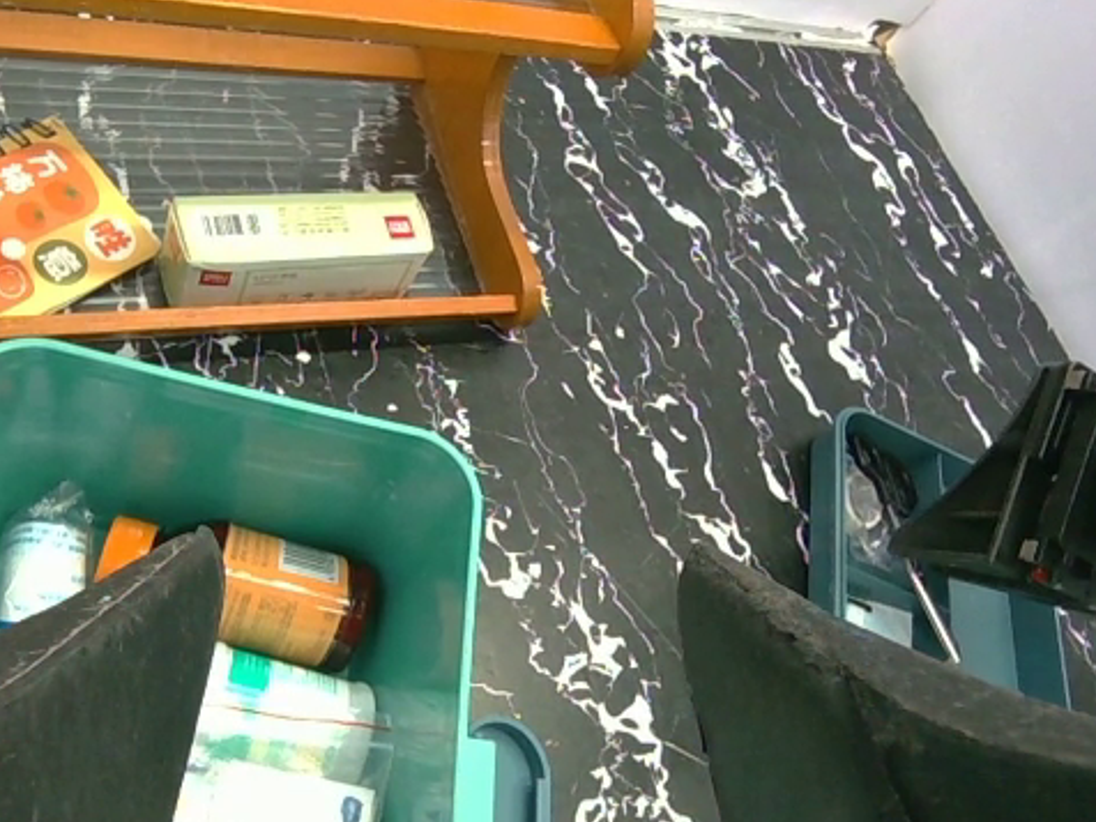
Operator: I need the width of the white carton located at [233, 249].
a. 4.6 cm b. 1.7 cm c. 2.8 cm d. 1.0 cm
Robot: a. 4.6 cm
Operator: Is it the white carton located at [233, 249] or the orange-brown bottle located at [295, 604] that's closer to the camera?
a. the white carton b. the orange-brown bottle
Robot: b. the orange-brown bottle
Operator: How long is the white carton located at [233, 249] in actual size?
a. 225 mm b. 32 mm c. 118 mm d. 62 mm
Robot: c. 118 mm
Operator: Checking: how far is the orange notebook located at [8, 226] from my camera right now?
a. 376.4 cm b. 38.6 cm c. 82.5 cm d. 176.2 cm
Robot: b. 38.6 cm
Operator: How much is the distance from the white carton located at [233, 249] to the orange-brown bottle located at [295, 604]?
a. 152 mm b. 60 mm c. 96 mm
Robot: a. 152 mm
